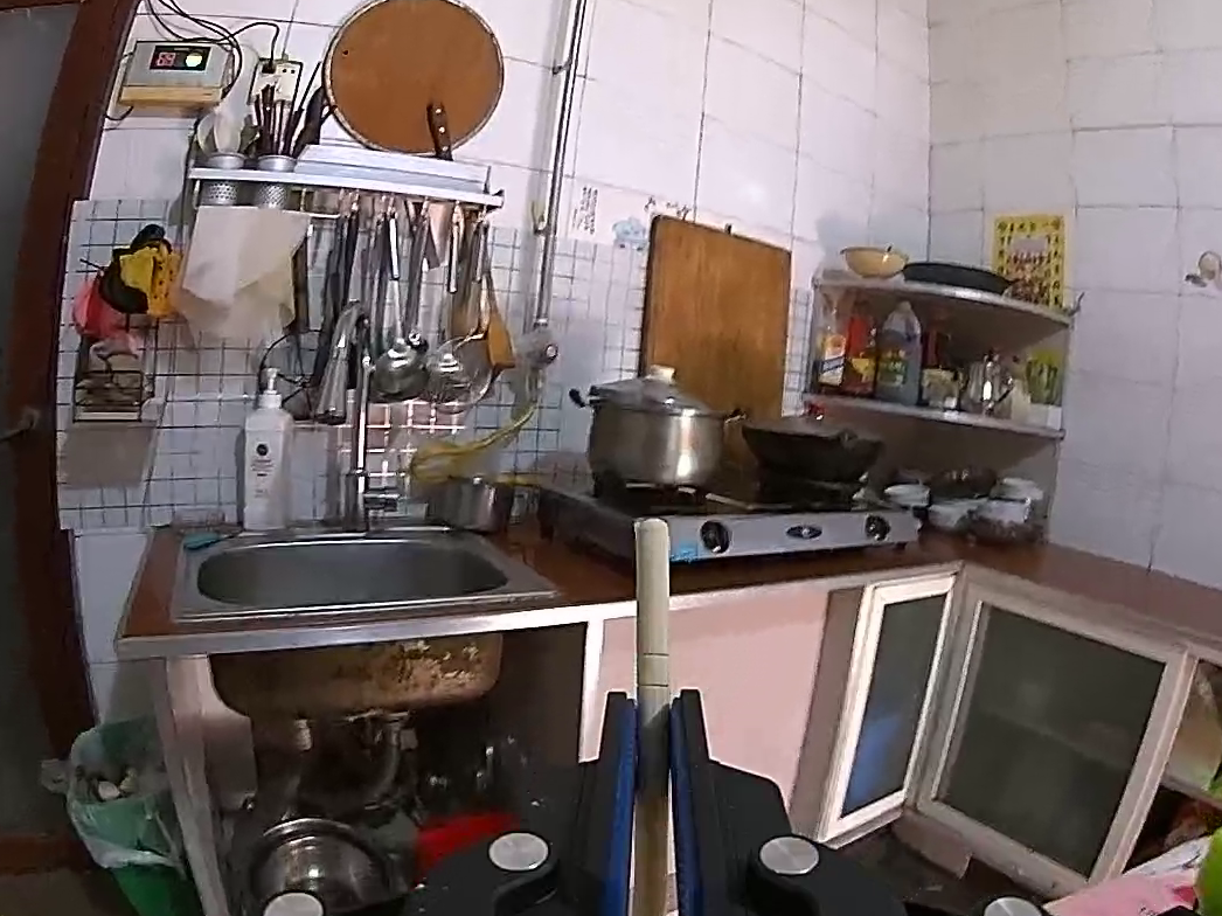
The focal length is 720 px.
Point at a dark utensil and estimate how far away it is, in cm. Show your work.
Position in the image: (790, 444)
Edges: (744, 440), (876, 458)
Size in pixels = sqrt((876 - 744)^2 + (458 - 440)^2) = 133 px
True size ≈ 27.8 cm
Depth = focal length * true size / size in pixels = 720 * 27.8 / 133 = 150.5 cm
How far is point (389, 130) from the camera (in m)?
1.16
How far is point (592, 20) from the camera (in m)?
1.34
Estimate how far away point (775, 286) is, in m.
1.76
